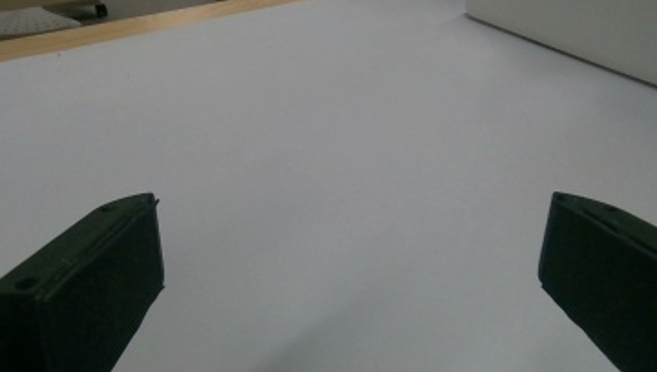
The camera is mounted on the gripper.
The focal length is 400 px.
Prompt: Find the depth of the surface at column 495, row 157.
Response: About 25.5 cm

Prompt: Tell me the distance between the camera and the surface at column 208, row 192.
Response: About 20.7 cm

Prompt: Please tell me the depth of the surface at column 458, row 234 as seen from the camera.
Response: About 20.3 cm

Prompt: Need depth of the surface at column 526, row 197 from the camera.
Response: About 22.9 cm

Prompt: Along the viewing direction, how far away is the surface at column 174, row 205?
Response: About 19.8 cm

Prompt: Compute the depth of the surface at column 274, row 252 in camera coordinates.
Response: About 18.2 cm

